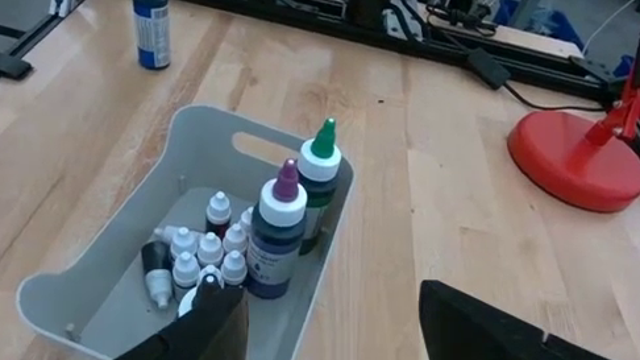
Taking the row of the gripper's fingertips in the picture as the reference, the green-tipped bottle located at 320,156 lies above it.
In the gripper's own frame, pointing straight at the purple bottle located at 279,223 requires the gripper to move down.
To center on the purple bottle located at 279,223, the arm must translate left.
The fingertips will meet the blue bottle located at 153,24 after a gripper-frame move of 15cm to the left, 10cm up and 37cm forward.
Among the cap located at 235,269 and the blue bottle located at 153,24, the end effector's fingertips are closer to the cap.
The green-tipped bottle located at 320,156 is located 17cm from the end effector's fingertips.
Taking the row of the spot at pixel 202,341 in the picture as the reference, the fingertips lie above it.
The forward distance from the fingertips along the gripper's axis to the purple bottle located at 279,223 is 14cm.
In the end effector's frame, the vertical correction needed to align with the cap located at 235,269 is 7cm down.
